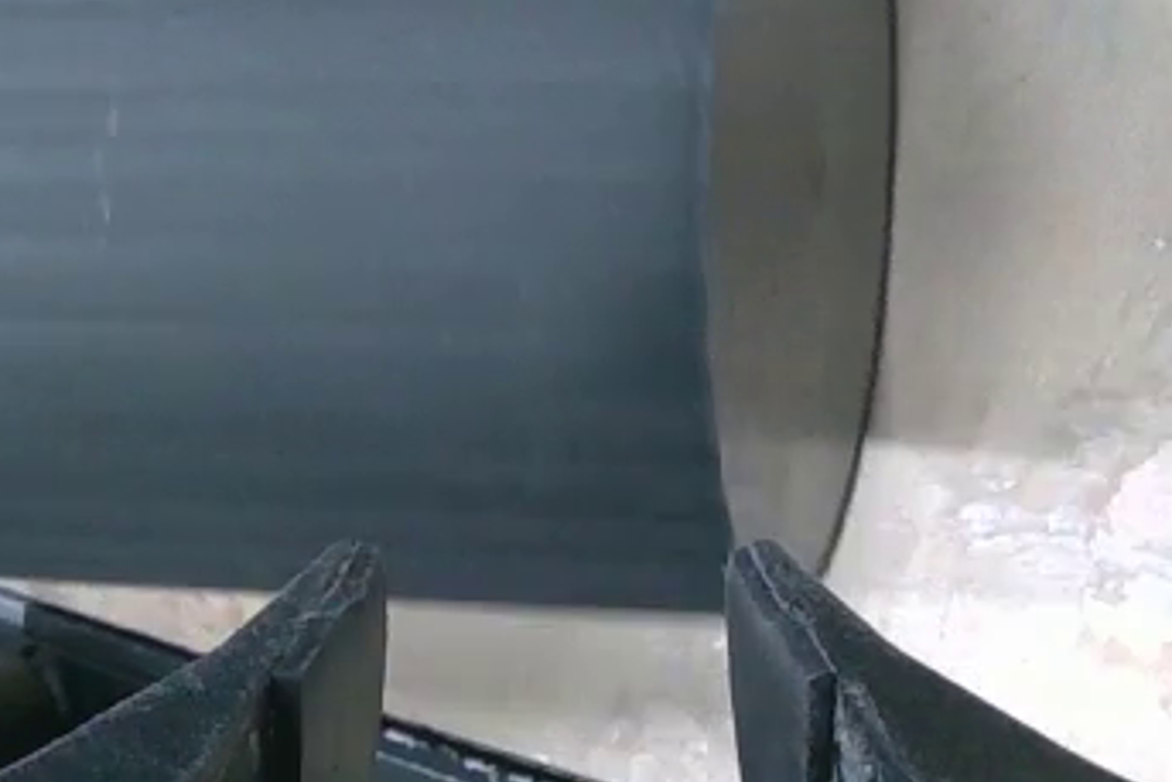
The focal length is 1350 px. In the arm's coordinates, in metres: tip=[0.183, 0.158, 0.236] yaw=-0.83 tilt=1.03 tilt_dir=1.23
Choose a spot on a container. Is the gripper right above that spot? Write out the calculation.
Container: pixel (169, 104)
Where the gripper would land: (1135, 467)
Gap right in the image ≈ -0.087 m
Gap up in the image ≈ 0.065 m
Image right, in the arm's axes = (cos(yaw), sin(yaw)) = (cos(-0.83), sin(-0.83)) = (0.675, -0.738)
Image up, in the arm's axes = (-sin(yaw), cos(yaw)) = (0.738, 0.675)
Move = gap right × image right + gap up × image up = -0.087 × (0.675, -0.738) + 0.065 × (0.738, 0.675) = (-0.011, 0.108) m
New position = tip + move = (0.183, 0.158) + (-0.011, 0.108) = (0.172, 0.266) m
Length of the move = √((-0.011)² + 0.108²) = 0.109 m
Lined up (within 0.02 m)? 0.109 ≥ 0.02, so no
